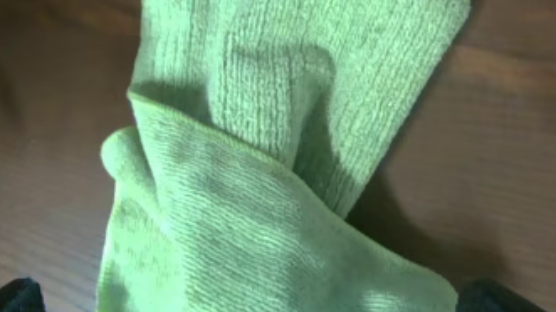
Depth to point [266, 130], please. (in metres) Around 0.245 metres.
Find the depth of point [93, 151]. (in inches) Estimated at 12.5 inches.
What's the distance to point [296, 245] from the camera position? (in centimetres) Somewhere near 21.9 centimetres.
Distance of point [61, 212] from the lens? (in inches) Roughly 12.6 inches.
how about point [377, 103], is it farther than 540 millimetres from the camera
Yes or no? no
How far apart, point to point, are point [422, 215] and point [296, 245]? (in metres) Estimated: 0.080 metres.
